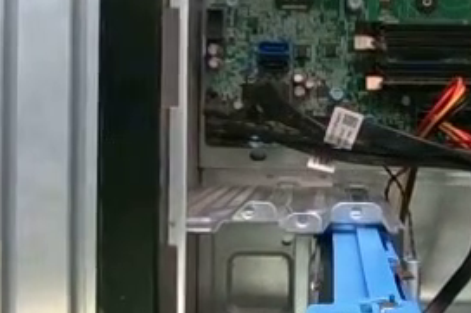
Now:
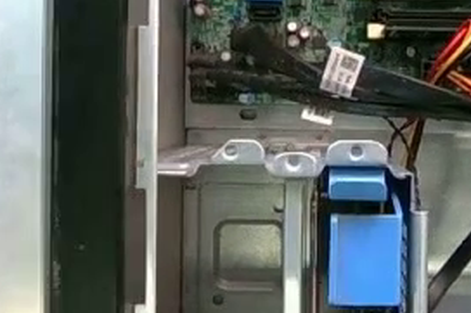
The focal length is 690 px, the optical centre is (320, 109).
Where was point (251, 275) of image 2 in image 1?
[261, 302]
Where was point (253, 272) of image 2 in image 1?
[263, 299]
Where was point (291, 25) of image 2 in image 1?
[297, 76]
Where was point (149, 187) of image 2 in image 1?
[180, 243]
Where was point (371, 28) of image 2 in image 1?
[370, 80]
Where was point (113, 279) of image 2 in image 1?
out of view
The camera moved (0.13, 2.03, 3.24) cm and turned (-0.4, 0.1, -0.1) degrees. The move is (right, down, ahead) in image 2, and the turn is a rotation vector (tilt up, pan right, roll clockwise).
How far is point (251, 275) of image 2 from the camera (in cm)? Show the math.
Match in image 1: (261, 302)
Lens distortion: small
Corrected for the turn = (261, 302) rotated by (0.4, -0.1, 0.1) degrees = (260, 297)
Disparity in y = 297 − 275 = 22 px
Pixels from centre = 297 − 109 = 188 px
Depth = (focal length × move down − pixels from centre × move ahead) / disparity = (690 × 2.03 − 188 × 3.24) / 22 = (1400.7 − 609.12) / 22 = 791.58 / 22 = 36.0 cm
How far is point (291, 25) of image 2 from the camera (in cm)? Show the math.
Match in image 1: (297, 76)
Lens distortion: small
Corrected for the turn = (297, 76) rotated by (0.4, -0.1, 0.1) degrees = (296, 71)
Disparity in y = 71 − 25 = 46 px
Pixels from centre = 71 − 109 = -38 px
Depth = (focal length × move down − pixels from centre × move ahead) / disparity = (690 × 2.03 − (-38) × 3.24) / 46 = (1400.7 − (-123.12)) / 46 = 1523.82 / 46 = 33.1 cm
